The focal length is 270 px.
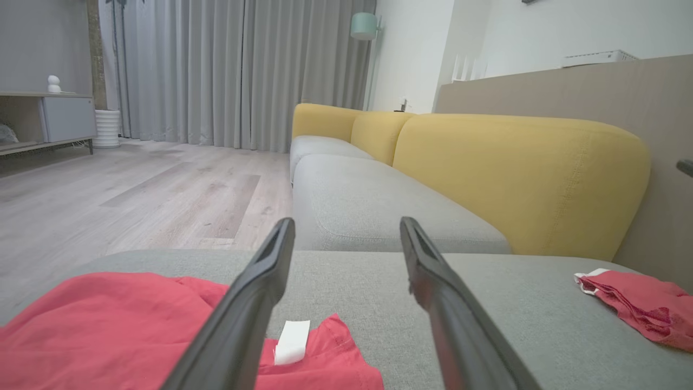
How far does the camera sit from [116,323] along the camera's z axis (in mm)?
207

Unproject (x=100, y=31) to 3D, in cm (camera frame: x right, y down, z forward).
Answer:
(-231.7, -165.0, 233.0)

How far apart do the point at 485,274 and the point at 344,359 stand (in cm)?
29.4

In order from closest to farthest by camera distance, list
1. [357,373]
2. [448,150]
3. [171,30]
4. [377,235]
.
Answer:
[357,373] → [377,235] → [448,150] → [171,30]

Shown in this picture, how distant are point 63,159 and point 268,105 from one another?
6.833 ft

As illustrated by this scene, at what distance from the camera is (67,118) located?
187.9cm

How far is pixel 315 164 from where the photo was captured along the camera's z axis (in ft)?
4.14

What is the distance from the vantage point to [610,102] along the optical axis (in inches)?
31.64

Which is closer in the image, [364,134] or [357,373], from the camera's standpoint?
[357,373]

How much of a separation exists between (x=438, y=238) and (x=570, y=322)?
1.173 feet

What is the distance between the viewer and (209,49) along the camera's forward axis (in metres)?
3.02

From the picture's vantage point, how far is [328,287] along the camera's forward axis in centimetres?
33.9

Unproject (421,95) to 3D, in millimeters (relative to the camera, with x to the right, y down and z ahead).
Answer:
(578, -864, 2030)

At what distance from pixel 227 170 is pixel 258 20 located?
6.560 feet

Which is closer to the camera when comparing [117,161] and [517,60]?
[517,60]

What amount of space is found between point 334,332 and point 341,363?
2.9 centimetres

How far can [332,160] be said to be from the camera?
1.36m

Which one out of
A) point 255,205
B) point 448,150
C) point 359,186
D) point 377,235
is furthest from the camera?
point 255,205

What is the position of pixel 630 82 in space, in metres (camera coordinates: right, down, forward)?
(0.863, -0.378, 0.750)

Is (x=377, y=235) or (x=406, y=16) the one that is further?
(x=406, y=16)

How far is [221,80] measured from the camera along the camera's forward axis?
10.335ft

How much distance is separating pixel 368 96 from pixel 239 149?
1781 millimetres

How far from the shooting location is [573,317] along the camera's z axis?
1.091ft
